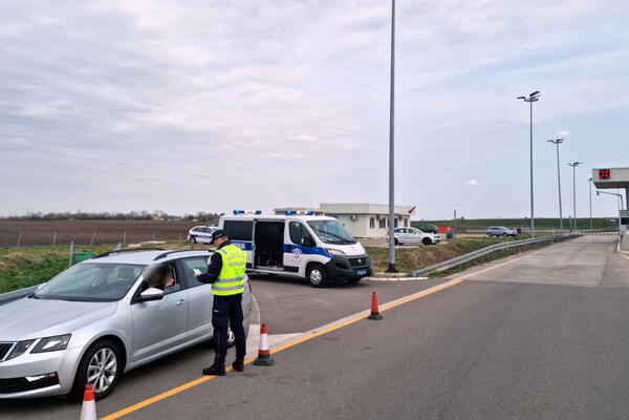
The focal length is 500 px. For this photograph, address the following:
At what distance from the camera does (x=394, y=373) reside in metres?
6.36

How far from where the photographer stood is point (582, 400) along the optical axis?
536cm

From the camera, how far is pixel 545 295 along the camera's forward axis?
13.5m

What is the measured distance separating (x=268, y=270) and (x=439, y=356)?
1003 cm

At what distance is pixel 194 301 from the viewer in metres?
6.97

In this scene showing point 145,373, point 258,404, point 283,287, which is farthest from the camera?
point 283,287

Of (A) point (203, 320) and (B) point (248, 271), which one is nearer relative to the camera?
(A) point (203, 320)

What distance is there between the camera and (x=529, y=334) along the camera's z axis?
8.63 m

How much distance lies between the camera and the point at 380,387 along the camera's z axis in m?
5.79

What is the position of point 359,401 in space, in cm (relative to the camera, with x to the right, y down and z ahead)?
(48, 206, 535)

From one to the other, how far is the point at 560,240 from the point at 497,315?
49343 millimetres

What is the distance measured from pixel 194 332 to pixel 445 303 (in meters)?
7.07

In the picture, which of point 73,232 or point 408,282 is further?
point 73,232

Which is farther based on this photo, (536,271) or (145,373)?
(536,271)

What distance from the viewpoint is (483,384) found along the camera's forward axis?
19.3 ft

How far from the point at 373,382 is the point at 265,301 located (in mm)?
6960

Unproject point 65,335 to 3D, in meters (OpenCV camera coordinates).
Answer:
(-2.55, 1.28, 5.10)

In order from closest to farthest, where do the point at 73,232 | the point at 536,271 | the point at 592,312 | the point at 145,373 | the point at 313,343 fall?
the point at 145,373
the point at 313,343
the point at 592,312
the point at 536,271
the point at 73,232

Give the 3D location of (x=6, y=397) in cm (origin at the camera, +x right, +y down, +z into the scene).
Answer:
(-297, 181, 481)

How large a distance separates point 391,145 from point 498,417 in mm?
15269

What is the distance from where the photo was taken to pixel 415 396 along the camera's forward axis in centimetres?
549

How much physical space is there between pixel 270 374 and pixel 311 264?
9.24 meters

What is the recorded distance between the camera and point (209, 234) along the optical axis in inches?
1609
